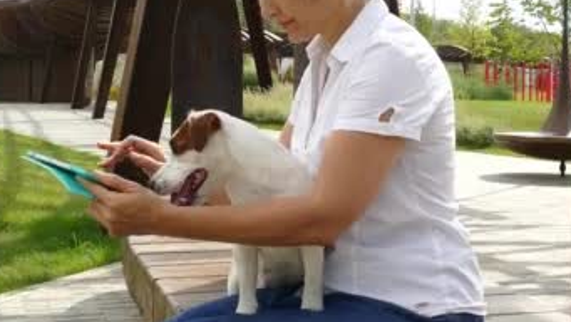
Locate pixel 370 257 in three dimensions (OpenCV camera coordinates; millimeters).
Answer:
(175, 197, 2158)

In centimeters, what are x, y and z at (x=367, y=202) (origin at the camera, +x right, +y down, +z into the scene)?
(16, 8, 203)

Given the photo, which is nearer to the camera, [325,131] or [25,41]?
[325,131]

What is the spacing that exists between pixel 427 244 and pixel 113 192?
0.64 m

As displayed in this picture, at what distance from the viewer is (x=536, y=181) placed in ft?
36.2

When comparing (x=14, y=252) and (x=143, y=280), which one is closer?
(x=143, y=280)

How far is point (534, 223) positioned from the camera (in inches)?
308

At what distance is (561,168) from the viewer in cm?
1175

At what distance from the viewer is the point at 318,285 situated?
2.17 metres

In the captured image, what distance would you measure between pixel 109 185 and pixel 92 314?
316 cm

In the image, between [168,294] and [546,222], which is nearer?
[168,294]

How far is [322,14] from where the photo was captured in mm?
2222

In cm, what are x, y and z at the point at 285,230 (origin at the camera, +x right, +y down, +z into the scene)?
(0, 13, 202)

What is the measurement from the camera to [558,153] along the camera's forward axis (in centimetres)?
1077

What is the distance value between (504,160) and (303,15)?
12.4m

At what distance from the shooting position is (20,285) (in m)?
5.70

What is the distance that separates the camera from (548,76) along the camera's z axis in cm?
3243

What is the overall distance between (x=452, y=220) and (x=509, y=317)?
3.52ft

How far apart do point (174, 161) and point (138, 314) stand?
2922 millimetres

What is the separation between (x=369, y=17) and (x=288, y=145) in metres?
0.59

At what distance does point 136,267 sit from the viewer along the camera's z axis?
4341 millimetres

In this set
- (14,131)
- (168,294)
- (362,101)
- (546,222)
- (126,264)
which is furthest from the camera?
(14,131)

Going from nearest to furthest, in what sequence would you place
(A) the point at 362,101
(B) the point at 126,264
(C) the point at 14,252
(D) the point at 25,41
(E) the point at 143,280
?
(A) the point at 362,101, (E) the point at 143,280, (B) the point at 126,264, (C) the point at 14,252, (D) the point at 25,41
